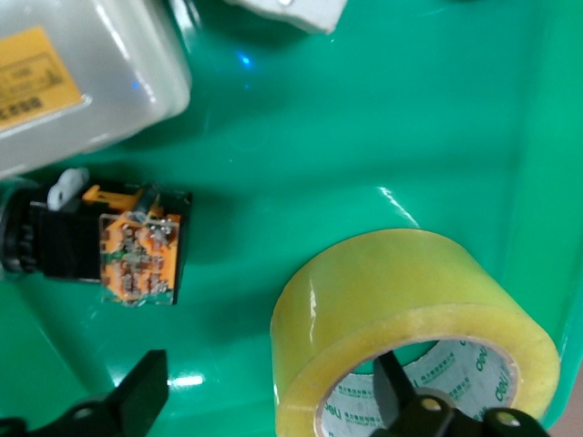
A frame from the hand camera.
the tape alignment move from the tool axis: Right: 4.4 centimeters, then up: 4.1 centimeters
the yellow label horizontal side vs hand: Left
